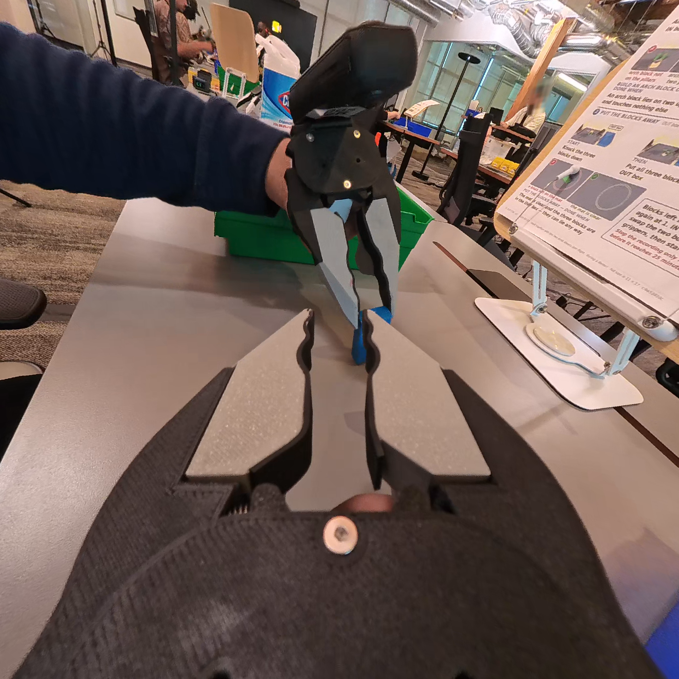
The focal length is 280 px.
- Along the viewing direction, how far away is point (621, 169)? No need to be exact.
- 0.32 metres
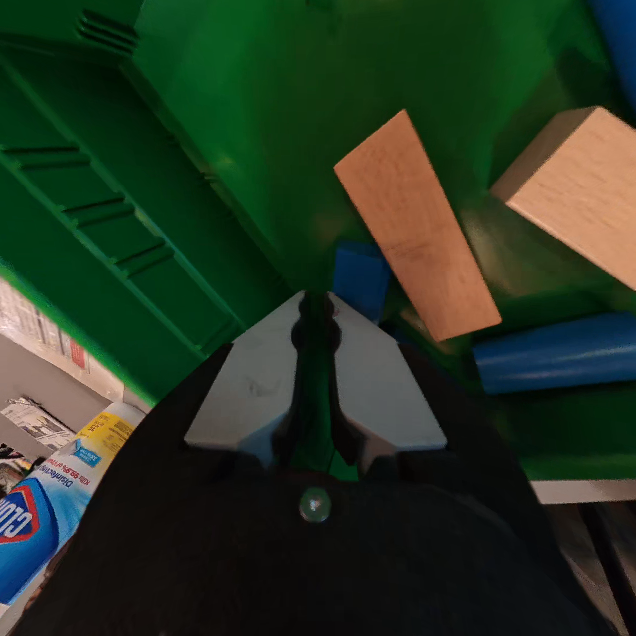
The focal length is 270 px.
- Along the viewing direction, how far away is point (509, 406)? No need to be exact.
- 0.15 metres
